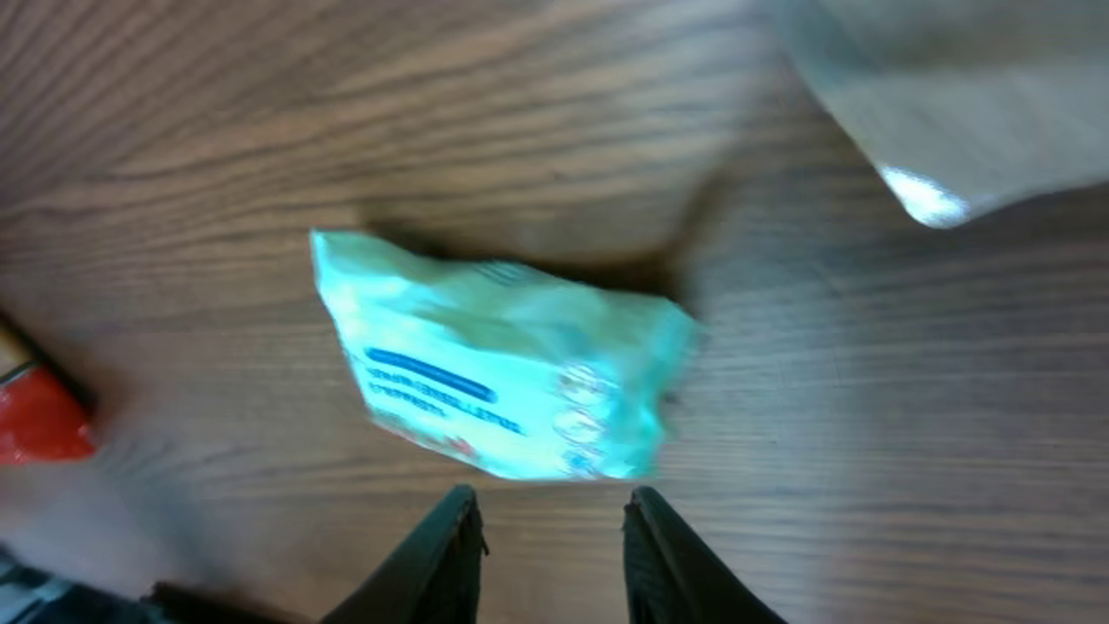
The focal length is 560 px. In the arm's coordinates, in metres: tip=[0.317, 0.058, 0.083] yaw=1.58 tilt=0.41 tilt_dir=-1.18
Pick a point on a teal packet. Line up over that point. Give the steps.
Teal packet: at (517, 363)
Spot straight below the gripper: (649, 307)
Gap right in the picture ≈ -0.030 m
Gap up in the picture ≈ -0.013 m
Picture right, in the arm's axes = (cos(yaw), sin(yaw)) = (cos(1.58), sin(1.58)) = (-0.009, 1.000)
Picture up, in the arm's axes = (-sin(yaw), cos(yaw)) = (-1.000, -0.009)
Move = gap right * picture right + gap up * picture up = -0.030 * (-0.009, 1.000) + (-0.013) * (-1.000, -0.009) = (0.013, -0.030) m
Goal = tip + move = (0.317, 0.058) + (0.013, -0.030) = (0.330, 0.028) m
Distance to move = sqrt(0.013^2 + (-0.030)^2) = 0.033 m
Lined up already (within 0.02 m)? 0.033 >= 0.02, so no
